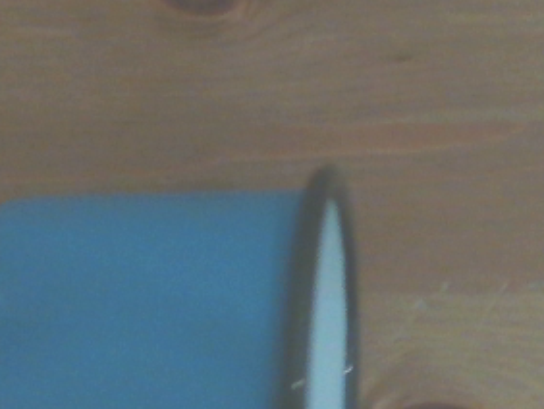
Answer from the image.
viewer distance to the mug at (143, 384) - 9 in
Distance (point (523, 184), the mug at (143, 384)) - 5 in
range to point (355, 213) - 12 in
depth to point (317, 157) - 13 in
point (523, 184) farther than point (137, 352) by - 3 in
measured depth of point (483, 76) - 13 in
